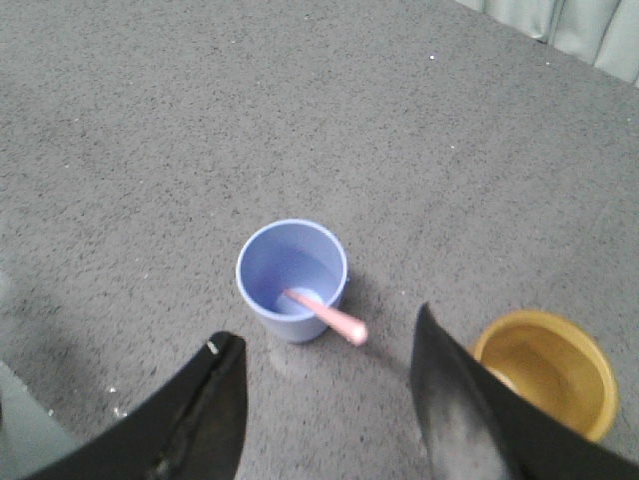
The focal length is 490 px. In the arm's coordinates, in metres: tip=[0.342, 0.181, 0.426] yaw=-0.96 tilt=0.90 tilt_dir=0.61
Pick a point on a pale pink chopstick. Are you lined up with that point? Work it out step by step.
Pale pink chopstick: at (346, 325)
Going straight down, the gripper lands at: (330, 479)
Gap right in the picture: about 0.011 m
Gap up in the picture: about 0.054 m
Picture right, in the arm's axes = (cos(yaw), sin(yaw)) = (cos(-0.96), sin(-0.96)) = (0.574, -0.819)
Picture up, in the arm's axes = (-sin(yaw), cos(yaw)) = (0.819, 0.574)
Move = gap right * picture right + gap up * picture up = 0.011 * (0.574, -0.819) + 0.054 * (0.819, 0.574) = (0.051, 0.022) m
Target = tip + move = (0.342, 0.181) + (0.051, 0.022) = (0.393, 0.203) m
Length of the move = sqrt(0.051^2 + 0.022^2) = 0.056 m
Lined up (within 0.02 m)? 0.056 >= 0.02, so no
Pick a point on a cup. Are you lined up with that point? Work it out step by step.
Cup: at (535, 350)
Going straight down, the gripper lands at: (330, 479)
Gap right in the picture: about 0.145 m
Gap up in the picture: about 0.072 m
Picture right, in the arm's axes = (cos(yaw), sin(yaw)) = (cos(-0.96), sin(-0.96)) = (0.574, -0.819)
Picture up, in the arm's axes = (-sin(yaw), cos(yaw)) = (0.819, 0.574)
Move = gap right * picture right + gap up * picture up = 0.145 * (0.574, -0.819) + 0.072 * (0.819, 0.574) = (0.142, -0.077) m
Target = tip + move = (0.342, 0.181) + (0.142, -0.077) = (0.484, 0.104) m
Length of the move = sqrt(0.142^2 + (-0.077)^2) = 0.162 m
Lined up (within 0.02 m)? 0.162 >= 0.02, so no
